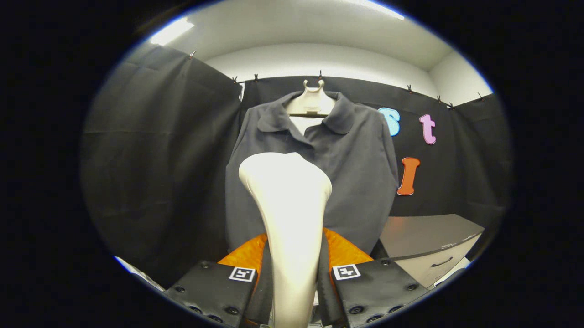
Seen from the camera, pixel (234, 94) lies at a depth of 115 cm.
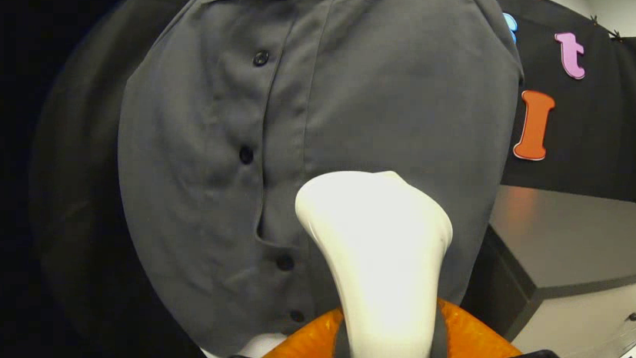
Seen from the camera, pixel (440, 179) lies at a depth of 19 cm.
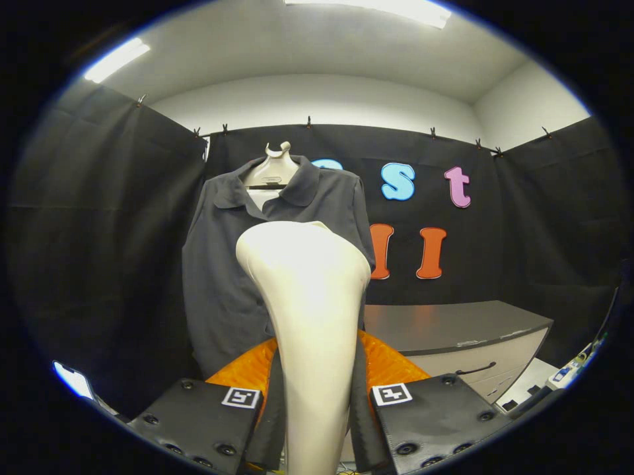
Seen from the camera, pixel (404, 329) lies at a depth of 48 cm.
